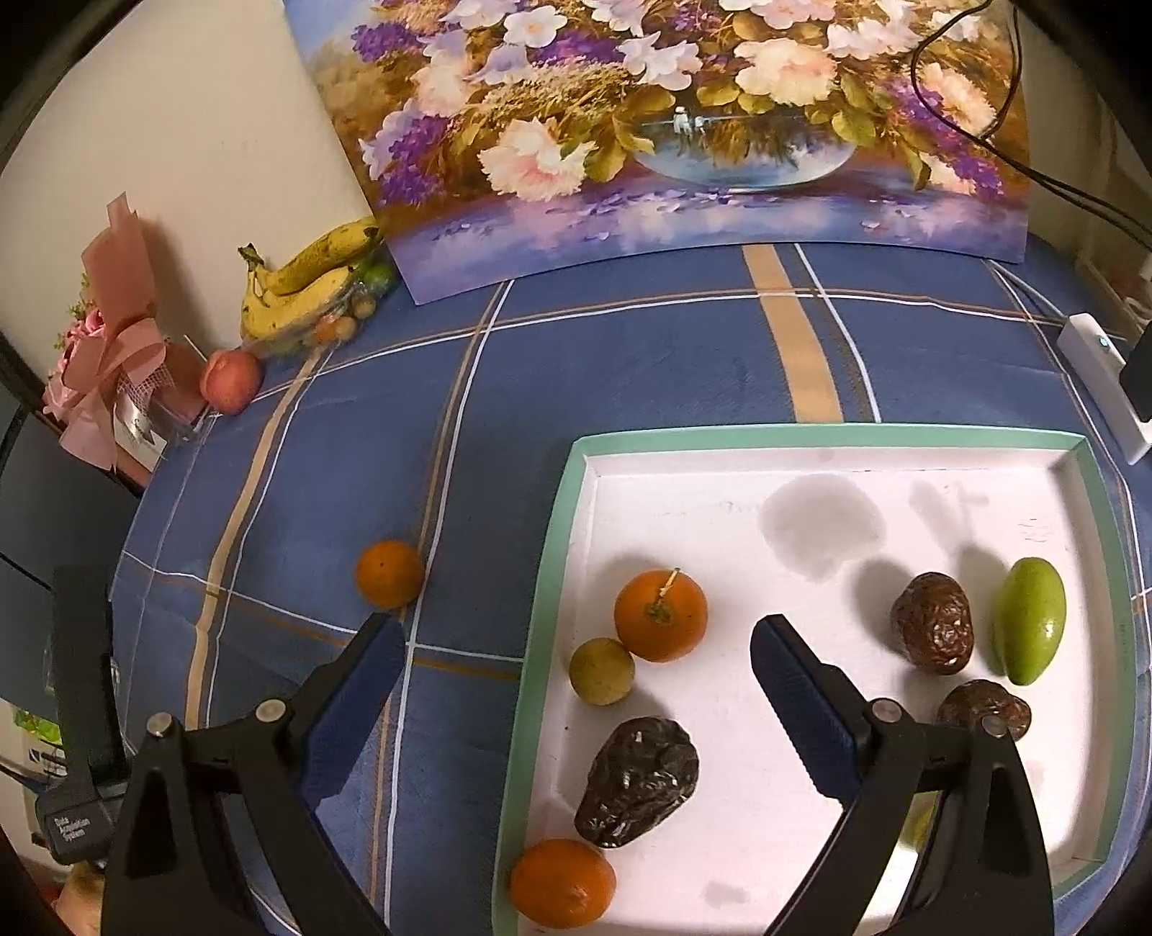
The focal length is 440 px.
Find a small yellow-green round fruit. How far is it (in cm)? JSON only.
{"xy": [602, 672], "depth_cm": 15.3}
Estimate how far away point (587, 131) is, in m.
0.236
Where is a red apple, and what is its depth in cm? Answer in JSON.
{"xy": [231, 380], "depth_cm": 37.8}
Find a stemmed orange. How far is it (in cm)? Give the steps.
Pixel: (661, 616)
Endpoints: (614, 621), (708, 610)
Apparent size = √((708 - 614)² + (621 - 610)²) = 95 px
Real size ≈ 3.5 cm
Depth = focal length × real size / apparent size = 440 × 3.5 / 95 = 16.2 cm
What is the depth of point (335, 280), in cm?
34.5
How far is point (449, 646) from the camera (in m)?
0.199
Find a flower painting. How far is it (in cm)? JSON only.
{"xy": [670, 123], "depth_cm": 22.1}
